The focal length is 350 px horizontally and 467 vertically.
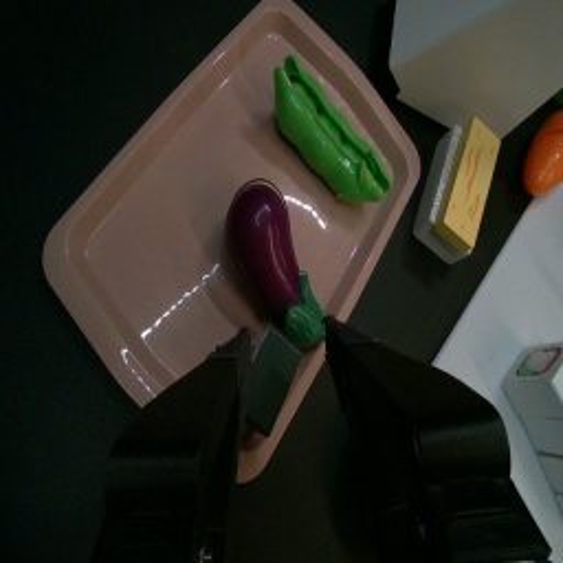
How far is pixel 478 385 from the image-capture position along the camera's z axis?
207 millimetres

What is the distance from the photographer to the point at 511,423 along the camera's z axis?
8.23 inches
